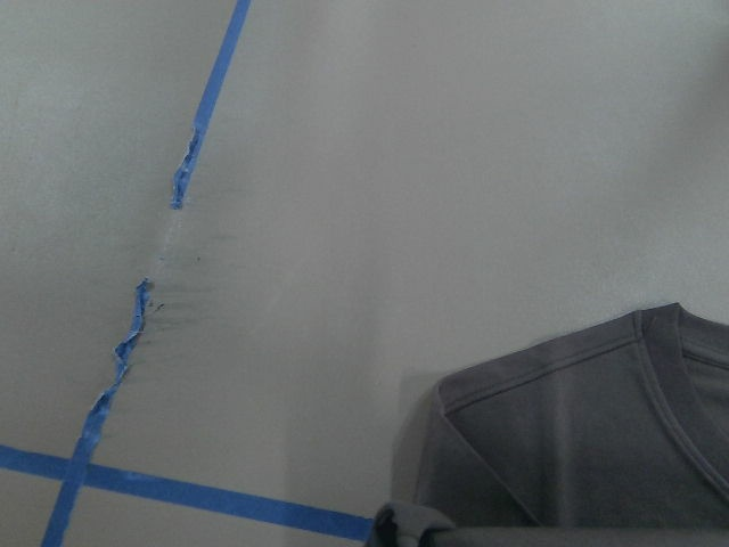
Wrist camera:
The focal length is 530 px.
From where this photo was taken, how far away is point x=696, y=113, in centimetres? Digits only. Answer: 32.4
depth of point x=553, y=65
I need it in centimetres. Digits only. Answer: 33.9
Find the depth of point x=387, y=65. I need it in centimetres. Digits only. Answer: 34.2
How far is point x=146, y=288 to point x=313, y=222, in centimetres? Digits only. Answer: 9.8
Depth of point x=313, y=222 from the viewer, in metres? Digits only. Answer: 0.301
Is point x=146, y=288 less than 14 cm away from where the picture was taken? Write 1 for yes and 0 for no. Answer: 0
